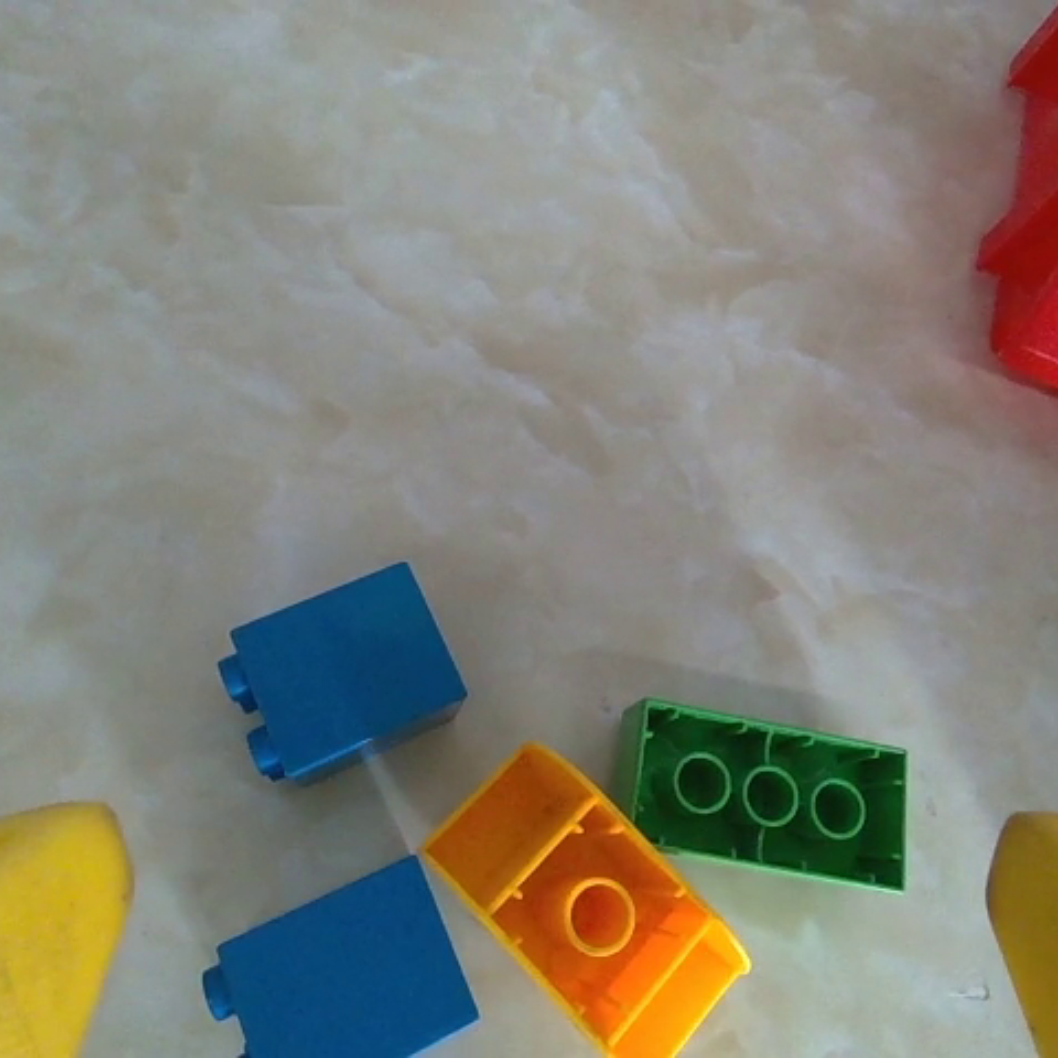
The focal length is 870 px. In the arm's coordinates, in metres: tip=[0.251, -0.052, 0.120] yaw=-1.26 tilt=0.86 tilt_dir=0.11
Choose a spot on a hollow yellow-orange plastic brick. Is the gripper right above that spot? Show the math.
Hollow yellow-orange plastic brick: pixel (538, 854)
Going straight down, the gripper lands at: (468, 864)
Gap right in the image ≈ 0.012 m
Gap up in the image ≈ 0.002 m
Image right, in the arm's axes = (cos(yaw), sin(yaw)) = (cos(-1.26), sin(-1.26)) = (0.306, -0.952)
Image up, in the arm's axes = (-sin(yaw), cos(yaw)) = (0.952, 0.306)
Move = gap right × image right + gap up × image up = 0.012 × (0.306, -0.952) + 0.002 × (0.952, 0.306) = (0.006, -0.011) m
New position = tip + move = (0.251, -0.052) + (0.006, -0.011) = (0.257, -0.063) m
Length of the move = √(0.006² + (-0.011)²) = 0.013 m
Lined up (within 0.02 m)? 0.013 < 0.02, so yes
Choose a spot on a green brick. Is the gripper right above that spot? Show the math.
Green brick: pixel (726, 787)
Going straight down, the gripper lands at: (468, 864)
Gap right in the image ≈ 0.058 m
Gap up in the image ≈ 0.016 m
Image right, in the arm's axes = (cos(yaw), sin(yaw)) = (cos(-1.26), sin(-1.26)) = (0.306, -0.952)
Image up, in the arm's axes = (-sin(yaw), cos(yaw)) = (0.952, 0.306)
Move = gap right × image right + gap up × image up = 0.058 × (0.306, -0.952) + 0.016 × (0.952, 0.306) = (0.033, -0.050) m
New position = tip + move = (0.251, -0.052) + (0.033, -0.050) = (0.284, -0.102) m
Length of the move = √(0.033² + (-0.050)²) = 0.060 m
Lined up (within 0.02 m)? 0.060 ≥ 0.02, so no
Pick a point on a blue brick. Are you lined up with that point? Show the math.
Blue brick: pixel (349, 671)
Going straight down, the gripper lands at: (468, 864)
Gap right in the image ≈ -0.025 m
Gap up in the image ≈ 0.036 m
Image right, in the arm's axes = (cos(yaw), sin(yaw)) = (cos(-1.26), sin(-1.26)) = (0.306, -0.952)
Image up, in the arm's axes = (-sin(yaw), cos(yaw)) = (0.952, 0.306)
Move = gap right × image right + gap up × image up = -0.025 × (0.306, -0.952) + 0.036 × (0.952, 0.306) = (0.027, 0.035) m
New position = tip + move = (0.251, -0.052) + (0.027, 0.035) = (0.278, -0.017) m
Length of the move = √(0.027² + 0.035²) = 0.044 m
Lined up (within 0.02 m)? 0.044 ≥ 0.02, so no
